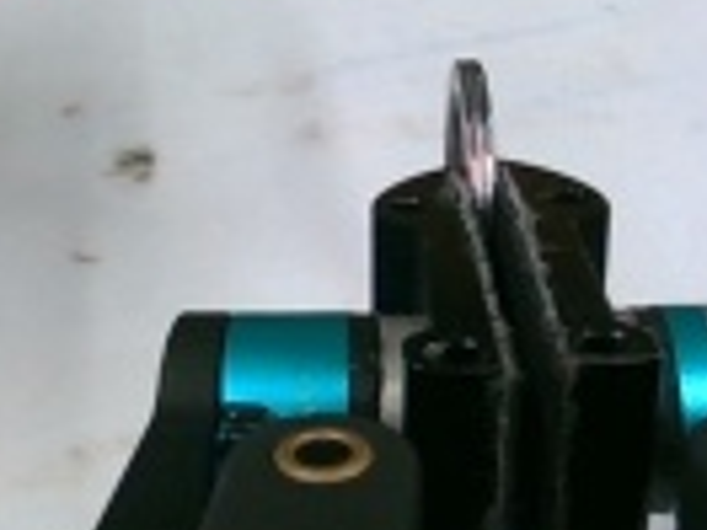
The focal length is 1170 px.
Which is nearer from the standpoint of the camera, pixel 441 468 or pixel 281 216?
pixel 441 468

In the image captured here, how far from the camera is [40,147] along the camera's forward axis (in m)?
0.486

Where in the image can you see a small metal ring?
(468,125)

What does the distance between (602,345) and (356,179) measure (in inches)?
14.68

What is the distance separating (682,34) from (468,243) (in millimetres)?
439

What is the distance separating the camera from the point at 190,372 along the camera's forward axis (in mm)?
90

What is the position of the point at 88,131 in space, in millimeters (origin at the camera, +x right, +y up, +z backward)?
(-112, 57, -491)

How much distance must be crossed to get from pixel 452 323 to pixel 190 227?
1.176ft

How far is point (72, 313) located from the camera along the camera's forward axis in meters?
0.411

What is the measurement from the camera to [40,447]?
0.369 m

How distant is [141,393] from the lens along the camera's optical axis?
0.383 metres

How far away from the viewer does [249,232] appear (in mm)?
435

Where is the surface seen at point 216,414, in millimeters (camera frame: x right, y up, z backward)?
(-10, -11, -87)

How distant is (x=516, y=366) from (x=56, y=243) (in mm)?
374

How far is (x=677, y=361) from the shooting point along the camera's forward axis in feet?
0.286

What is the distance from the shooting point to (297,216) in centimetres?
44.0
